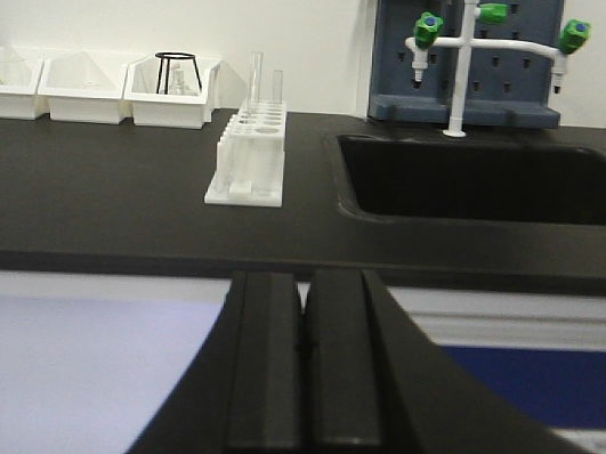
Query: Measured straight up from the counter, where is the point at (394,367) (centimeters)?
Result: 22.0 cm
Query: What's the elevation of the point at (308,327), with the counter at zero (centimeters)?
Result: 21.6 cm
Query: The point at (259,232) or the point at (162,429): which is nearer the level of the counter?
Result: the point at (259,232)
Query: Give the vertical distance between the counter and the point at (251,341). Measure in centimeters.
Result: 21.8 cm
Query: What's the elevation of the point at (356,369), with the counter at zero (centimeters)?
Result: 21.6 cm
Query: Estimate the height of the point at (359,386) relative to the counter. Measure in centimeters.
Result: 21.6 cm
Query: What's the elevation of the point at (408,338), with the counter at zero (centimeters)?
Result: 21.9 cm
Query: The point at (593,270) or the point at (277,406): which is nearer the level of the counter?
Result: the point at (593,270)
